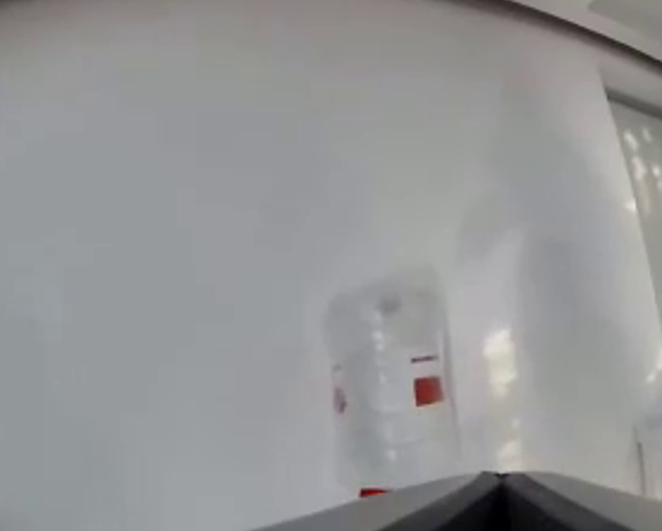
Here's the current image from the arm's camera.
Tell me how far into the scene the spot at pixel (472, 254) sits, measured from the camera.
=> Roughly 102.5 cm.
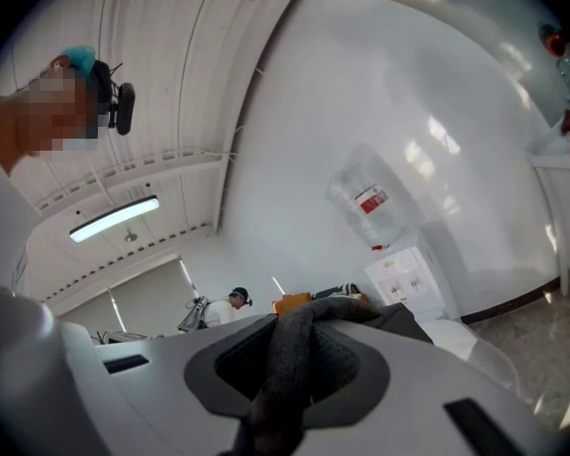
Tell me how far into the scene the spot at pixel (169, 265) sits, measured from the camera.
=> Roughly 254.2 cm.
